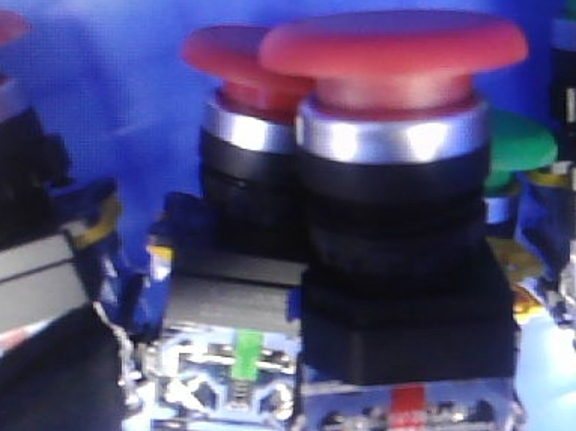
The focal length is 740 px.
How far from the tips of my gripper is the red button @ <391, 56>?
Approximately 54 mm.
